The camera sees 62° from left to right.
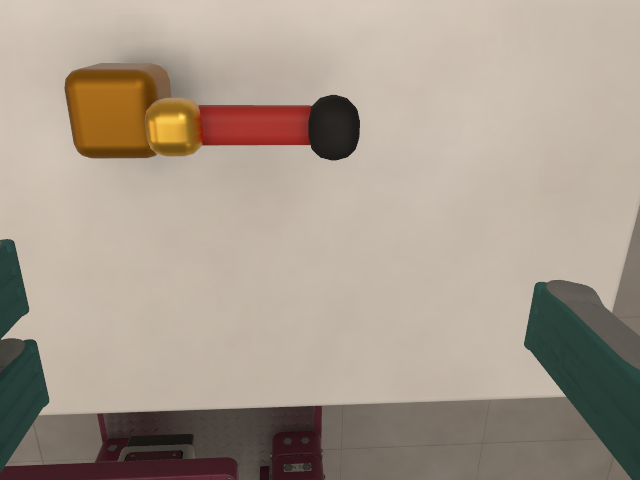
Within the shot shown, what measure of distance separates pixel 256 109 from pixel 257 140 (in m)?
0.015

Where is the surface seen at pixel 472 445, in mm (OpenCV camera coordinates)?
(483, 651, 1695)

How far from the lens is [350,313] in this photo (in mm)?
446

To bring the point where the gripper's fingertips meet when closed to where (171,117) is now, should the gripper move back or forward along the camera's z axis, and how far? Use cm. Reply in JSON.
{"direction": "forward", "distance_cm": 12.5}

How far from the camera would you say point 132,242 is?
40.9 centimetres

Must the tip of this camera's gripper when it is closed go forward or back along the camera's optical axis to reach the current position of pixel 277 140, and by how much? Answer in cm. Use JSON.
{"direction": "forward", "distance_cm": 14.2}

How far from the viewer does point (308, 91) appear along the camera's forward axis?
37.4 centimetres

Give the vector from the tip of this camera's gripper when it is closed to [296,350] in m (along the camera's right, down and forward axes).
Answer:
(-0.012, 0.075, 0.325)

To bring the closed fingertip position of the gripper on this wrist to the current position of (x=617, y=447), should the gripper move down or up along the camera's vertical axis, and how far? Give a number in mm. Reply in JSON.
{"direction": "down", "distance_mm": 20}

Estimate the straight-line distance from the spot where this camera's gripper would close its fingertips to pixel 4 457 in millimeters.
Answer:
67

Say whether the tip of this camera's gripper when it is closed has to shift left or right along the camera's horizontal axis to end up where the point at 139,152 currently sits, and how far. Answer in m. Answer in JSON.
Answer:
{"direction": "left", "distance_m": 0.094}

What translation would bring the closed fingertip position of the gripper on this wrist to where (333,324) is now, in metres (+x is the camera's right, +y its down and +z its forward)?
(0.019, 0.052, 0.318)

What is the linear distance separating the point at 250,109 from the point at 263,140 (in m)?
0.017

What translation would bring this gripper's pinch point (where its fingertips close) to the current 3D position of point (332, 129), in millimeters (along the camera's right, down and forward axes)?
(14, -73, 127)

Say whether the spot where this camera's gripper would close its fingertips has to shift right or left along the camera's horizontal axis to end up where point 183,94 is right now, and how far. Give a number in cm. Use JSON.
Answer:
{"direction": "left", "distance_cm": 8.7}

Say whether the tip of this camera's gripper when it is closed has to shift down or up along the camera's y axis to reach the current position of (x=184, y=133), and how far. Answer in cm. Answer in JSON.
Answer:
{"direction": "up", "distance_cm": 7.1}

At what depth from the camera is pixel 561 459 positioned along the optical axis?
174.4 centimetres

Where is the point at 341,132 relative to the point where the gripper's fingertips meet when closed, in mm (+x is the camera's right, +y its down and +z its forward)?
(18, -71, 128)

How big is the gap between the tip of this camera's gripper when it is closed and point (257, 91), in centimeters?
27.2

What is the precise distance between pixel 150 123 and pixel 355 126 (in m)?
0.099
